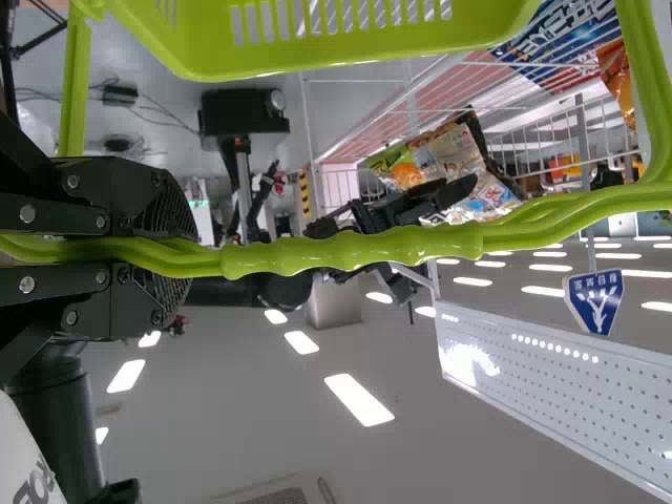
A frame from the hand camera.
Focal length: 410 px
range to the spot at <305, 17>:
295 millimetres.
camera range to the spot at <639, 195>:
149 millimetres.
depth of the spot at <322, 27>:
298 millimetres.
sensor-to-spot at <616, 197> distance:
146 millimetres.
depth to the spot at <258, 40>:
305 millimetres.
